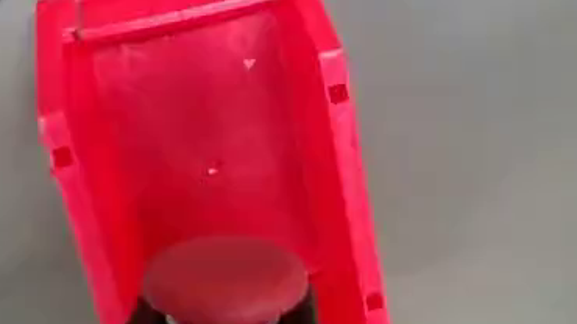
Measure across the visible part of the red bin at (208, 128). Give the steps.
Physical size: about 10.7 cm
Edge pixels: (66, 202), (360, 154)
Apparent size = sqrt((360 - 66)^2 + (202 - 154)^2) = 298 px
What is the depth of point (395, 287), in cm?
31.6
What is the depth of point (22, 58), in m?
0.27
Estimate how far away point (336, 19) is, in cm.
28.4
